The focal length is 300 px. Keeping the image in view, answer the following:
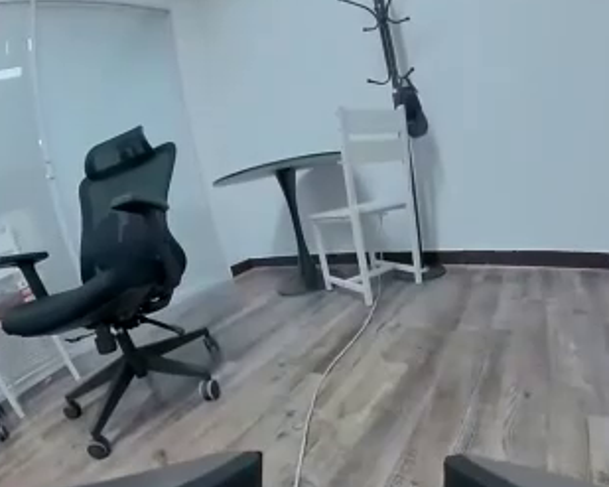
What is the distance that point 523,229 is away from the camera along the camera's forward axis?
132.4 centimetres

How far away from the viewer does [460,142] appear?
1427mm

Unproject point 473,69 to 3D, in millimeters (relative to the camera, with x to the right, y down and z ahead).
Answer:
(802, -908, 1292)

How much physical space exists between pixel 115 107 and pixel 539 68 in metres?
2.559

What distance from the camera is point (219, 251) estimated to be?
262.5 cm

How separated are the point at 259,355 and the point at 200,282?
1.539 metres

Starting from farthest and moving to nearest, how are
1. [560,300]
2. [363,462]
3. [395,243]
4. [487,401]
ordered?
[395,243]
[560,300]
[487,401]
[363,462]

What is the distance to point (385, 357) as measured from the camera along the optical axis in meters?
0.868

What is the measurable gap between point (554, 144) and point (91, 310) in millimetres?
1896

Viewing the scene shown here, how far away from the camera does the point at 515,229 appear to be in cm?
134.9

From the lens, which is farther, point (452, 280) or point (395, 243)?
point (395, 243)

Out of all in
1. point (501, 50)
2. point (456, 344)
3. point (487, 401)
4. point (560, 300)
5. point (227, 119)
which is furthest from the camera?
point (227, 119)

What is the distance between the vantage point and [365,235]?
1.965 m

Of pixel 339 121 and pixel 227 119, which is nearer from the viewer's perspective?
pixel 339 121

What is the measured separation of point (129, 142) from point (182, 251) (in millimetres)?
621

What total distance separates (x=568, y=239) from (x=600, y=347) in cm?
81.7

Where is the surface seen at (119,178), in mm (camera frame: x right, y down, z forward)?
(-841, -318, 1298)

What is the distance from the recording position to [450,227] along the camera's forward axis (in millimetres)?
1574

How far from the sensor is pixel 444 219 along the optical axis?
1580 mm

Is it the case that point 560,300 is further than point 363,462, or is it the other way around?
point 560,300

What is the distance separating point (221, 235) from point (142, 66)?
1.515 metres

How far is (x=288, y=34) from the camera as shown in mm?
1835

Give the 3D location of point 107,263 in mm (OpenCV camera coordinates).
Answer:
(-807, 52, 1139)
